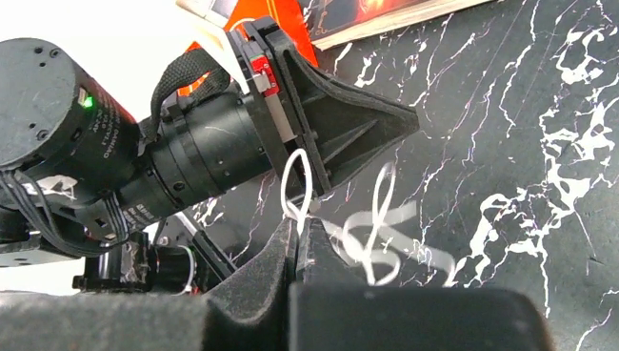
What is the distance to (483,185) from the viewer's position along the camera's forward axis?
1.036ft

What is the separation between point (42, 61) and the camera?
160mm

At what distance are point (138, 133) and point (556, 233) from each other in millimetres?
270

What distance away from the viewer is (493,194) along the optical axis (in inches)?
12.17

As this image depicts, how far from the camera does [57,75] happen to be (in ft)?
0.516

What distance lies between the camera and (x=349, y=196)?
0.402 meters

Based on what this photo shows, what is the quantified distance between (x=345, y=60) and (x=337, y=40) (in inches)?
0.90

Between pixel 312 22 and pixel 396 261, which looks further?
pixel 312 22

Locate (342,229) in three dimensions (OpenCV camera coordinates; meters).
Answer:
(0.032, 0.052, 0.399)

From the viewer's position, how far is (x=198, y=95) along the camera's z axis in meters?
0.227

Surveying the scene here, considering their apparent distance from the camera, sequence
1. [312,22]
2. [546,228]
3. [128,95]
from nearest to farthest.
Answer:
1. [546,228]
2. [312,22]
3. [128,95]

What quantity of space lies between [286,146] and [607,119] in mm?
217

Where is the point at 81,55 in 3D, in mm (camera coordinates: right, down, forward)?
(-352, -185, 646)

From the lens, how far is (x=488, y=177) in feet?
1.032

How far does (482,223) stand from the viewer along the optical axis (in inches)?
12.22

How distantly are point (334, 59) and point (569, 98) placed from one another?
0.242 meters

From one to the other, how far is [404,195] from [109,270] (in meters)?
0.314

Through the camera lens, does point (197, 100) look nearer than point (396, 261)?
Yes

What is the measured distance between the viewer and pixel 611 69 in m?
0.273

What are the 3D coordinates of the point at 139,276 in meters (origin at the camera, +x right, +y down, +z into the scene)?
(-0.188, 0.112, 0.462)

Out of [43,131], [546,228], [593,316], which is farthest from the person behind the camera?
[546,228]

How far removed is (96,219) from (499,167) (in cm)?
27.5

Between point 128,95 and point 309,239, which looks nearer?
point 309,239
